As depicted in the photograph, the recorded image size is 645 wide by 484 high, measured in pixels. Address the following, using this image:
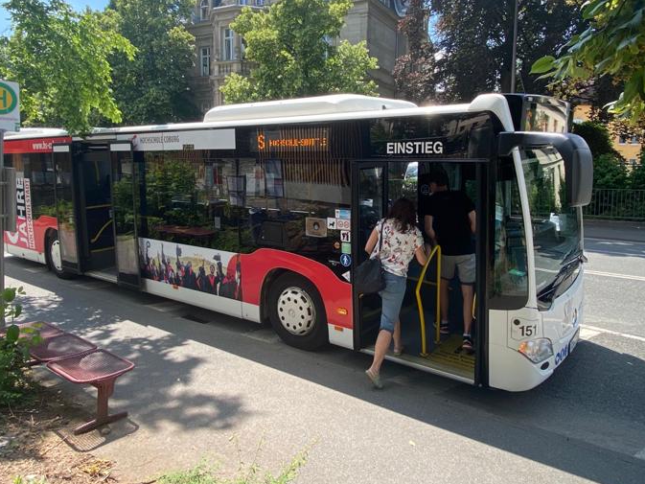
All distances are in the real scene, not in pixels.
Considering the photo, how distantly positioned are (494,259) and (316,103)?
272 cm

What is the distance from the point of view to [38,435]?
421 cm

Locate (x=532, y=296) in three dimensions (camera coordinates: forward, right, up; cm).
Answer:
(430, 176, -45)

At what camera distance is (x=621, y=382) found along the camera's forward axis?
516 centimetres

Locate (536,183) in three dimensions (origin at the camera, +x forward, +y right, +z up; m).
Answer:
(4.57, 1.94, 0.54)

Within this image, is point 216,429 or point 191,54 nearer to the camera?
point 216,429

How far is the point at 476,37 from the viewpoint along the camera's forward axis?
20553 mm

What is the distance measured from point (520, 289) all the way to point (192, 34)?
4151 cm

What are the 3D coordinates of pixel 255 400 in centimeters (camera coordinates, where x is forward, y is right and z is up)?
(496, -63, -147)

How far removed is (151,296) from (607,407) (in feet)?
22.6

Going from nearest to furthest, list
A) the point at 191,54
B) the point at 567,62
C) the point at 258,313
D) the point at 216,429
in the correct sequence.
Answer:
the point at 567,62
the point at 216,429
the point at 258,313
the point at 191,54

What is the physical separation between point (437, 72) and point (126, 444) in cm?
2107

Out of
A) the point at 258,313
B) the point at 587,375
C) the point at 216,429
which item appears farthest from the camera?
the point at 258,313

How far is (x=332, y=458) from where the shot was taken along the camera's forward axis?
3.98 meters

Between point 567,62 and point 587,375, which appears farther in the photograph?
point 587,375

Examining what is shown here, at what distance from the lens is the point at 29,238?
35.3 ft

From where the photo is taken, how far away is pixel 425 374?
5535mm

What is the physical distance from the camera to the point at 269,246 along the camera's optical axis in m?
6.29

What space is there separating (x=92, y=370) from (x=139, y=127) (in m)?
4.60

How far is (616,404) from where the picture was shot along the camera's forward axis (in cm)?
475

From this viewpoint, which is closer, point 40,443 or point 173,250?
point 40,443

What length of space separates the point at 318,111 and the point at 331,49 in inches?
684

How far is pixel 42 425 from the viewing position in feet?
14.4
